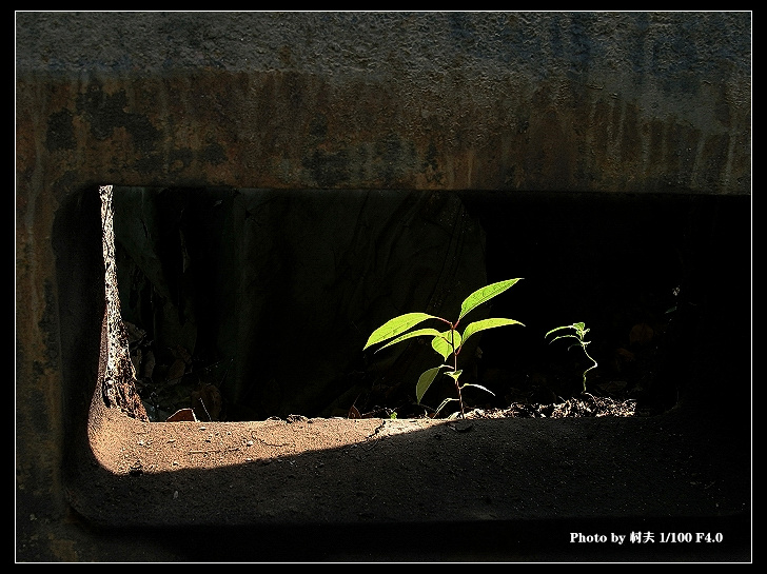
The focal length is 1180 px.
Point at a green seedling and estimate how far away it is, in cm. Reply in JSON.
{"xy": [444, 338], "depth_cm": 82.3}
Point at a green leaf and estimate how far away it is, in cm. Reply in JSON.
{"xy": [396, 327], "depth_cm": 75.0}
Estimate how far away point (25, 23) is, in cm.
59.8
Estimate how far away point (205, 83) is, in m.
0.600
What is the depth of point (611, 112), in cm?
60.9
